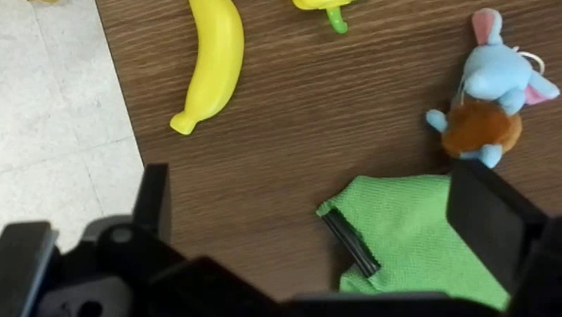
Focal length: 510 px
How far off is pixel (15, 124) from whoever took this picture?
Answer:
1.01 metres
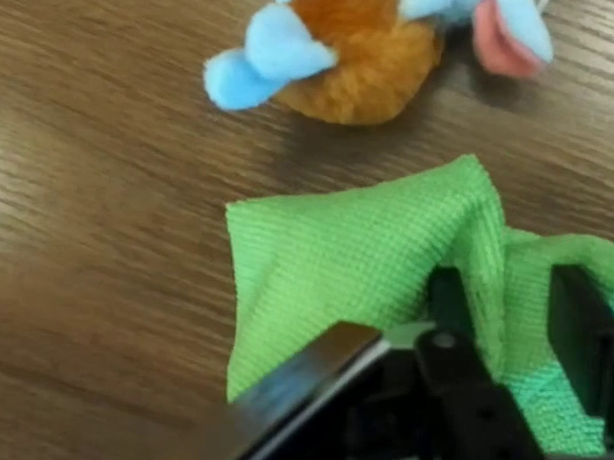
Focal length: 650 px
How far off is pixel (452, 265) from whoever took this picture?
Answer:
0.16 metres
